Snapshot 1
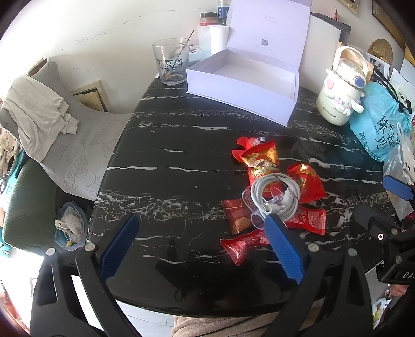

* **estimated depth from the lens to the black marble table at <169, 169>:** 21.9 cm.
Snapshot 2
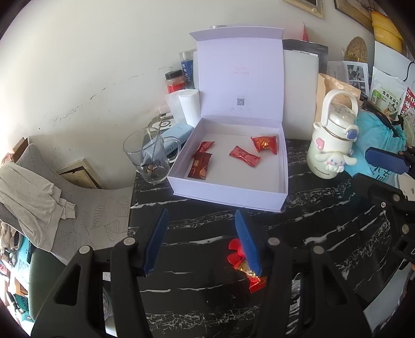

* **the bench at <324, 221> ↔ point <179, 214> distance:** 29.1 cm.
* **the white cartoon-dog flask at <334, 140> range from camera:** 21.6 cm.
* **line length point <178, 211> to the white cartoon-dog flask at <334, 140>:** 33.5 cm.
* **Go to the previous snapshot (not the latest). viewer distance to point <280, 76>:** 36.7 cm.
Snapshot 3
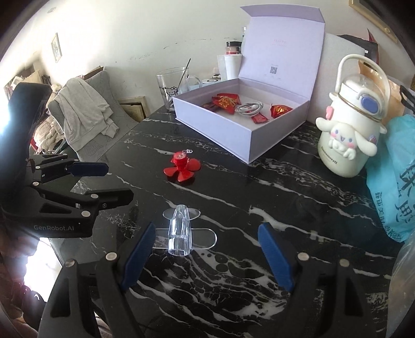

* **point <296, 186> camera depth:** 19.9 cm.
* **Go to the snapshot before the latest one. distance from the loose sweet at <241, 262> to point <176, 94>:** 43.3 cm.
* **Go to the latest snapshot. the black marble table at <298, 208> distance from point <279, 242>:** 11.9 cm.
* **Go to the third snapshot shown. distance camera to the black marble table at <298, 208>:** 17.7 cm.
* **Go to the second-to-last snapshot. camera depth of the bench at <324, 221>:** 22.8 cm.
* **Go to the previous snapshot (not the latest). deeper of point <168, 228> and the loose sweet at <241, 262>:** Point <168, 228>.
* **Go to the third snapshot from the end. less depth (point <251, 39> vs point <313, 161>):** Point <313, 161>.
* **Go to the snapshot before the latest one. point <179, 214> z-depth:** 30.2 cm.
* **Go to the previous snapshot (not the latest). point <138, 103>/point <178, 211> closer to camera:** Point <178, 211>.
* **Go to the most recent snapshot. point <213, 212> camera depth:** 19.0 cm.
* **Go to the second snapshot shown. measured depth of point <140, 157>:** 29.3 cm.
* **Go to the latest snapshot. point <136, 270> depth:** 7.1 cm.
